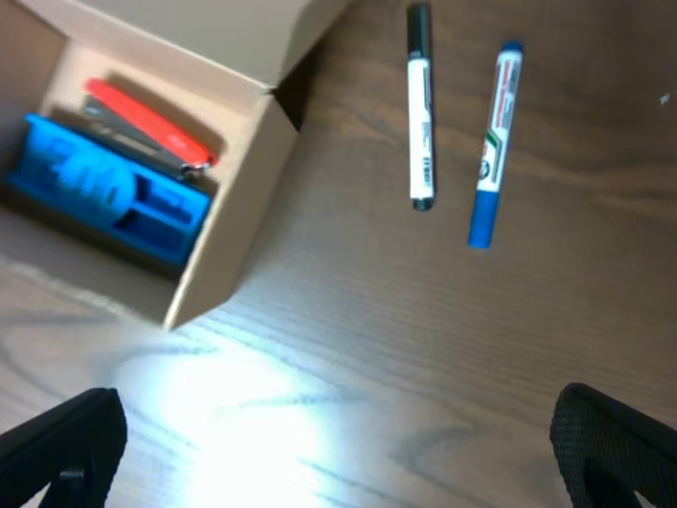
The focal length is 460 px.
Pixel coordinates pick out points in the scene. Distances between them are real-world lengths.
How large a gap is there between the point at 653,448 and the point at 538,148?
284 millimetres

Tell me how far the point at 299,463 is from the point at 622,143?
1.058 ft

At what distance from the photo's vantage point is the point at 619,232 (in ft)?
1.038

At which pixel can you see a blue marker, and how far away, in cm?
(494,148), 30.5 cm

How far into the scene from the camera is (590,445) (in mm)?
81

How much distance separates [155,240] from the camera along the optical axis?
31.6 cm

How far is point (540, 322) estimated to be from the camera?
1.058 feet

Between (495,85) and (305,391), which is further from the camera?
(305,391)

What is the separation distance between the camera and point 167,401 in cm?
34.2

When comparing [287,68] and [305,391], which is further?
[305,391]

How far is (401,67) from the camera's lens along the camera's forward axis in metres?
0.320

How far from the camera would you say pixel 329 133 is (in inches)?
12.80

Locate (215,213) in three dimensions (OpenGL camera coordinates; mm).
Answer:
(-62, 20, -229)

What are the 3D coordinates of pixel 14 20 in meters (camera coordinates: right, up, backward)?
(-0.206, 0.148, -0.285)

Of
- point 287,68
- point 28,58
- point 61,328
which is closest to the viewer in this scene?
point 287,68

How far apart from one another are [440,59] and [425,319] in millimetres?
182

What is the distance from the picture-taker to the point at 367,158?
324mm

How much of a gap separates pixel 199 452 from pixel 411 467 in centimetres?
15.8
